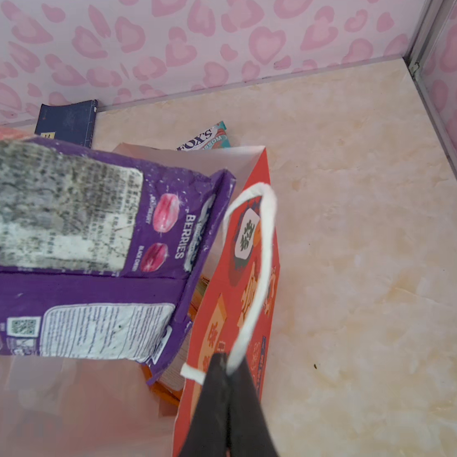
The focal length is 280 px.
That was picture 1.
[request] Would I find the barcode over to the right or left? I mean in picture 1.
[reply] left
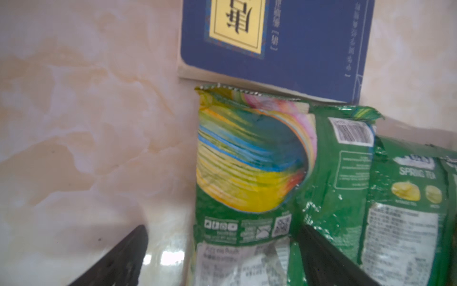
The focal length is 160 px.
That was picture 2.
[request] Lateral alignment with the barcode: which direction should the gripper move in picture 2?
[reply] right
